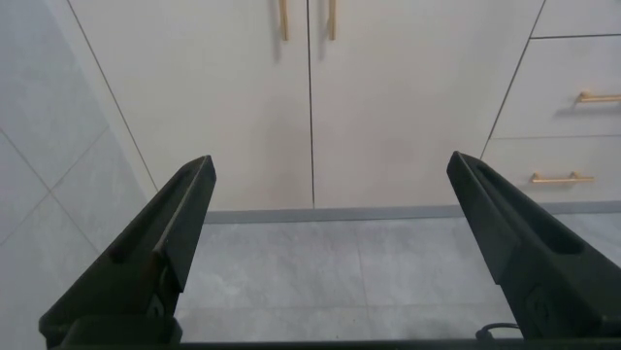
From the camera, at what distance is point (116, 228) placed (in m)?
0.706

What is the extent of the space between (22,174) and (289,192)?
0.541m

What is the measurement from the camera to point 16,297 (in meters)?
0.458

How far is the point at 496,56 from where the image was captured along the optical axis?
0.622m

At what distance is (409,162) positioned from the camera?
2.624 ft

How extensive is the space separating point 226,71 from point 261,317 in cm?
59.4

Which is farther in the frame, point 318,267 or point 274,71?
point 318,267

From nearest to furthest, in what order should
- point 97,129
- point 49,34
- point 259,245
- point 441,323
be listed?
point 49,34 < point 97,129 < point 441,323 < point 259,245

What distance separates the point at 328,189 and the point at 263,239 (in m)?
0.270

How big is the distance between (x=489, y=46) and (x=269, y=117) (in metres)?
0.464

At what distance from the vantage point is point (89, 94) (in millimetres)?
628

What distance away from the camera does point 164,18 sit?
1.825 feet

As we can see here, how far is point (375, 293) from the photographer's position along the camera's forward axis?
0.843 m

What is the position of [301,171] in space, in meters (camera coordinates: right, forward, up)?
(-0.020, 0.808, 0.018)

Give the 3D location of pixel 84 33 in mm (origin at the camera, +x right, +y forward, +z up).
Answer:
(-406, 567, 262)

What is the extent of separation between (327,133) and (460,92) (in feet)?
0.979

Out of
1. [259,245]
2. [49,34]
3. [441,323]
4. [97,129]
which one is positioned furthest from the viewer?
[259,245]

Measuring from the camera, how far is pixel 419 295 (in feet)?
2.745

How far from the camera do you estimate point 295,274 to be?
34.87 inches

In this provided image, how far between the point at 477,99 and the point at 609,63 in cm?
26.7

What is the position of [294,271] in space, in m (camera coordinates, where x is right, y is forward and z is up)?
(-0.041, 0.890, -0.262)

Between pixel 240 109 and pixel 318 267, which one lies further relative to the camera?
pixel 318 267

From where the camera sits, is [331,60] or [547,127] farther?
[547,127]
